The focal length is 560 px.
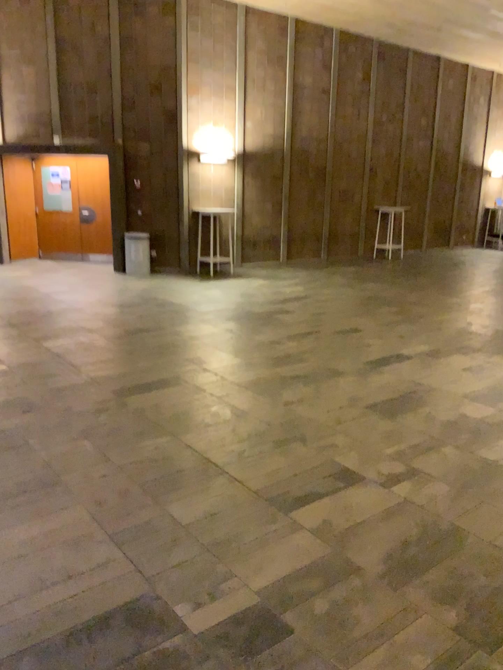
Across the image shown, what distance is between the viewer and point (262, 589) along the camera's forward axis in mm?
2205

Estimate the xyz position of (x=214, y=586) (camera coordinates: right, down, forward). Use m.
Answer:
(-0.14, 1.03, 2.22)

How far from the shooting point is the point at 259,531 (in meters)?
2.59

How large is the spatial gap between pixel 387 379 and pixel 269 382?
999 millimetres

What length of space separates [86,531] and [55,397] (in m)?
1.81

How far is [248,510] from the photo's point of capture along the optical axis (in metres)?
2.77

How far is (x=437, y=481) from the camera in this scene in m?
3.07

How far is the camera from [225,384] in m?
4.52

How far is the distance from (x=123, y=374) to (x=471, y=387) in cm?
289

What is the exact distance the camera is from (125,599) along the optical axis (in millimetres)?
2143

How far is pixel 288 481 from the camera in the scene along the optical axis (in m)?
3.06

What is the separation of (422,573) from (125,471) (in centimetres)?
164

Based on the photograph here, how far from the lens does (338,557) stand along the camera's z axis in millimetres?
2408

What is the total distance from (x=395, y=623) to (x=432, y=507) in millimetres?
861

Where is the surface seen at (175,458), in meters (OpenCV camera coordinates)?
(-0.44, 0.77, 3.29)

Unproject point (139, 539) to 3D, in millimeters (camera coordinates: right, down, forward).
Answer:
(-504, 956, 2512)

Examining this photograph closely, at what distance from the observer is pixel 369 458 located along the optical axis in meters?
3.34

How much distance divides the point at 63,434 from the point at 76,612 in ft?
5.41
